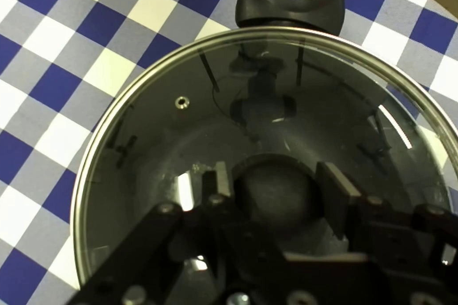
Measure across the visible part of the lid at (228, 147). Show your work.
Physical span: about 23.0 cm
Endpoints: (82, 165), (449, 121)
Span in pixels = sqrt((449 - 82)^2 + (165 - 121)^2) = 370 px
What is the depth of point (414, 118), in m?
0.205
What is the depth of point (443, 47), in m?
0.351
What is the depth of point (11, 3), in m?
0.367
